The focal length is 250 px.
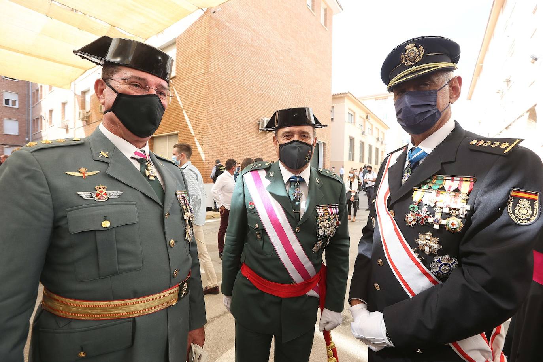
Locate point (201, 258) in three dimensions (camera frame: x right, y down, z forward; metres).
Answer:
(-1.04, 1.15, 3.74)

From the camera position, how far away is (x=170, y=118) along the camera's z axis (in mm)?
10719

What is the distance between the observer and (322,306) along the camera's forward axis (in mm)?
1804

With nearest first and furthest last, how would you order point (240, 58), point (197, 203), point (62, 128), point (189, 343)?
point (189, 343), point (197, 203), point (240, 58), point (62, 128)

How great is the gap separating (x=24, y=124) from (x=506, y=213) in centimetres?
3418

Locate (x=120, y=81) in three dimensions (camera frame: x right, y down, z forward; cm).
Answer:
(-79, -52, 131)

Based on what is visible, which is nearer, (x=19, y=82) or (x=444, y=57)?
(x=444, y=57)

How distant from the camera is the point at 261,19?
11523 mm

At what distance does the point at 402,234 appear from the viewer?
1254 mm

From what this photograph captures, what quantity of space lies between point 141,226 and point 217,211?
29.3 feet

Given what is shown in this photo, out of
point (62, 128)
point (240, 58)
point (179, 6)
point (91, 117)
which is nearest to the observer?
point (179, 6)

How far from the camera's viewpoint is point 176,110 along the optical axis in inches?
413

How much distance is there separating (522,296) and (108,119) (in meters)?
1.97

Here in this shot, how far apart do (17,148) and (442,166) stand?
187cm

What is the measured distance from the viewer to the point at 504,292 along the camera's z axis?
918 millimetres

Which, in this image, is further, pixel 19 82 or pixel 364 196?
pixel 19 82

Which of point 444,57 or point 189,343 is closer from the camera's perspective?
point 444,57

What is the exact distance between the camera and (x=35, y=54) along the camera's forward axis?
6.73m

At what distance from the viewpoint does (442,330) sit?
3.24 feet

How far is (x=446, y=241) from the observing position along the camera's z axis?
112 centimetres

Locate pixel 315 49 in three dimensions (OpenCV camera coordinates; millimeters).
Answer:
(2694, -8045, 15375)

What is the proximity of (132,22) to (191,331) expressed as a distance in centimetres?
683

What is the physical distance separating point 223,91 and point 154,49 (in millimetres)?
9306
